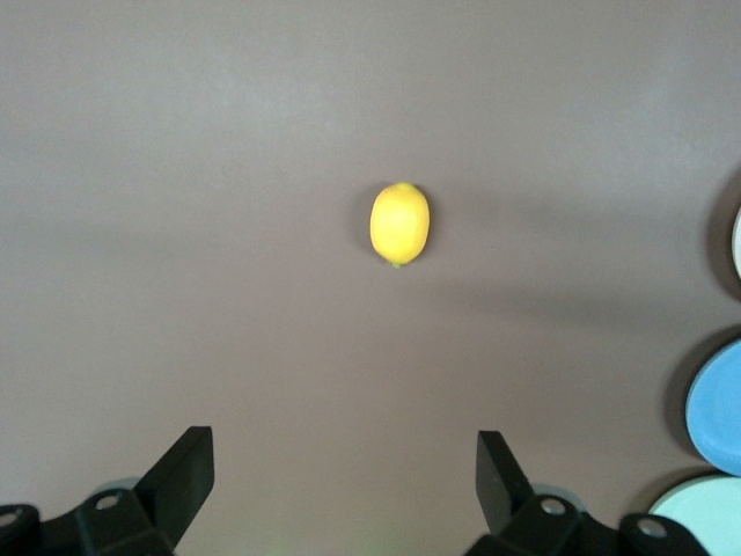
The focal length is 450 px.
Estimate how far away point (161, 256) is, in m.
0.546
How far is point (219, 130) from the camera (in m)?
0.500
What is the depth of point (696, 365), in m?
0.537
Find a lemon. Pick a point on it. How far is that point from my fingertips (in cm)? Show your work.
Where the fingertips would meet: pixel (345, 452), depth ≈ 16.4 cm
Lemon: pixel (400, 214), depth ≈ 45.5 cm
Forward = object depth − fingertip depth = 45.5 − 16.4 = 29.1 cm
Right of the fingertips ≈ 3.7 cm
Down from the fingertips ≈ -13.1 cm
Distance = √(forward² + right² + down²) = √(29.1² + 3.7² + (-13.1)²) = 32.1 cm
